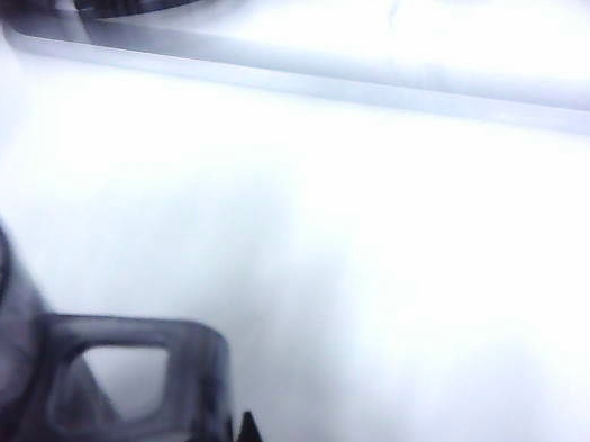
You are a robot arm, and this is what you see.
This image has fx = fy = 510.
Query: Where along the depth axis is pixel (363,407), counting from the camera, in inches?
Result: 6.3 inches
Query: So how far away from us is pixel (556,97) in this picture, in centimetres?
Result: 21.7 centimetres
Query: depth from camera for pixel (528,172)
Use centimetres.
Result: 19.8 centimetres
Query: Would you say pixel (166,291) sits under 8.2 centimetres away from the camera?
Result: Nope
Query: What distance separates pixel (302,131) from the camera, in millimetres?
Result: 225 millimetres
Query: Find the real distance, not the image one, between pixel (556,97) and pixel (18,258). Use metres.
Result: 0.231 metres
